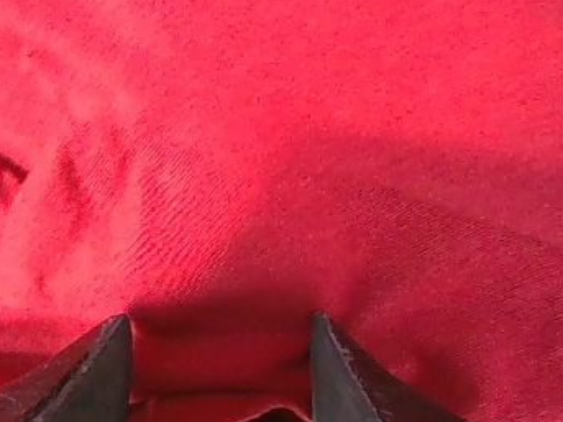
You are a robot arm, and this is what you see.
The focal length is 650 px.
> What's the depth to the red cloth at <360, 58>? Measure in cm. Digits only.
11.5
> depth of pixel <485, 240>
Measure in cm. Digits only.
12.7
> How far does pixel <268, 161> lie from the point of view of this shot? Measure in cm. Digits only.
12.5
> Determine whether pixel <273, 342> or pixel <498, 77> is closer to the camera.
pixel <498, 77>
